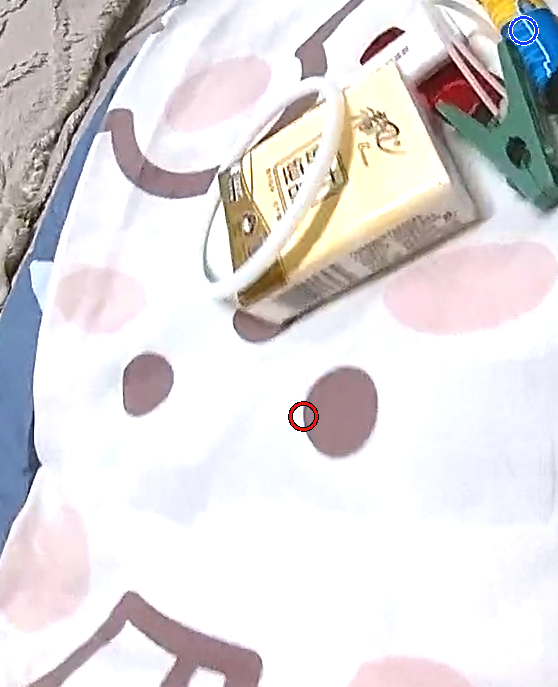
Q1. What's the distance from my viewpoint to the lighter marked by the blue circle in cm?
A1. 14.7

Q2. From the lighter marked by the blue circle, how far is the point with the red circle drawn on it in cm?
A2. 14.2

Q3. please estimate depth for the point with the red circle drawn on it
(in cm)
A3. 15.8

